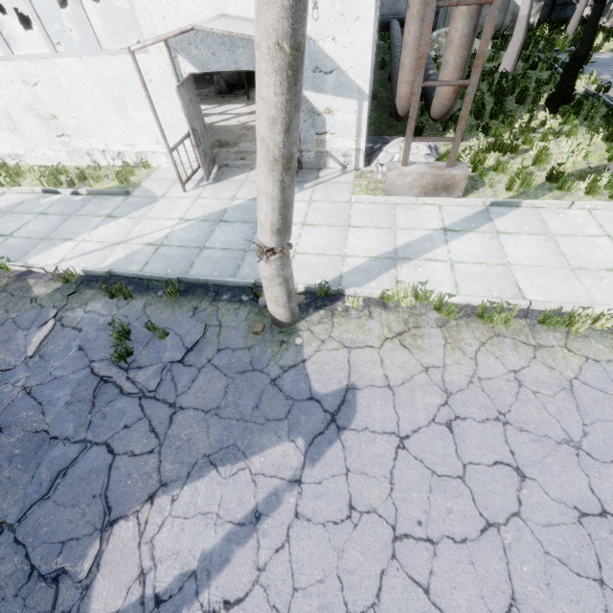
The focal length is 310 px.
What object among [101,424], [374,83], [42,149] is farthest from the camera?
[374,83]

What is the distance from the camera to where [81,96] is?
833 centimetres

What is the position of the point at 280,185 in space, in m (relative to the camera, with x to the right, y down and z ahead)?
(-0.27, -1.24, 3.14)

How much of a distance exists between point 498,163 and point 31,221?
11876mm

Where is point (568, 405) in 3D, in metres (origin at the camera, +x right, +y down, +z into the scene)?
(3.28, 1.24, 3.84)

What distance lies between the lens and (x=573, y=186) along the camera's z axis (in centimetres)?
717

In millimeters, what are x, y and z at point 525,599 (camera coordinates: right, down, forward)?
(1957, 2616, 2740)

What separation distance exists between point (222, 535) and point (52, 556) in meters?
1.73

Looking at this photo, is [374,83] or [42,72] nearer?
[42,72]

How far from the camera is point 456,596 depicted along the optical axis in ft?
9.12

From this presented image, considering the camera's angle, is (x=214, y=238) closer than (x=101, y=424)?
No

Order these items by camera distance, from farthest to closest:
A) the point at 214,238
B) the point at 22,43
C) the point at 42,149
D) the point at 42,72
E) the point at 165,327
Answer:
1. the point at 22,43
2. the point at 42,149
3. the point at 42,72
4. the point at 214,238
5. the point at 165,327

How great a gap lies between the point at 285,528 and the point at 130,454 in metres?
2.11

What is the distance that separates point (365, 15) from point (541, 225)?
5573 millimetres

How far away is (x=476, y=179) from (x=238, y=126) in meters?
8.25

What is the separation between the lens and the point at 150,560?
122 inches

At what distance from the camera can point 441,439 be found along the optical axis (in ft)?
12.1

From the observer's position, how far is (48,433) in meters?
4.05

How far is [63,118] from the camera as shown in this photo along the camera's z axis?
8875 mm

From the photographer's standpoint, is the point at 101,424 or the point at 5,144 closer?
the point at 101,424

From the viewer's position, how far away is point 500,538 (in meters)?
3.03

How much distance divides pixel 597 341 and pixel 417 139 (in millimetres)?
4999

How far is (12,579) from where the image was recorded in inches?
121
